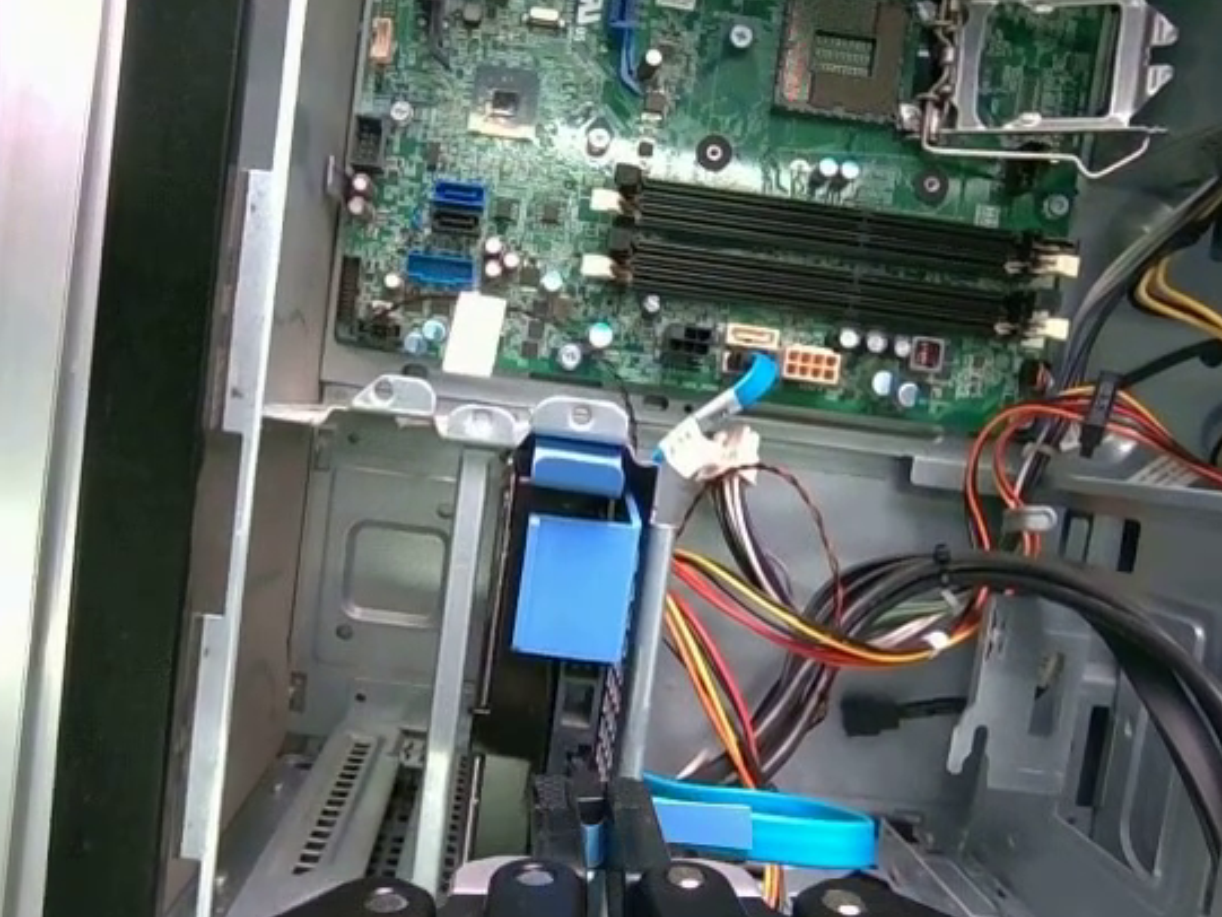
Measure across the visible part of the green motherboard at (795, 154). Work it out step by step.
Real size ≈ 24.6 cm
Edge pixels: (357, 107), (1075, 185)
Size in pixels = sqrt((1075 - 357)^2 + (185 - 107)^2) = 722 px
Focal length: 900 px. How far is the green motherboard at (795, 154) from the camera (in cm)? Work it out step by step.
Depth = focal length * real size / size in pixels = 900 * 24.6 / 722 = 30.7 cm
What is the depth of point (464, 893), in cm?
11.3
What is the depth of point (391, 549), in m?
0.322
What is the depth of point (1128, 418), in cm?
27.2
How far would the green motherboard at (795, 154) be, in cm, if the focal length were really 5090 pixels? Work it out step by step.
Depth = focal length * real size / size in pixels = 5090 * 24.6 / 722 = 173.4 cm
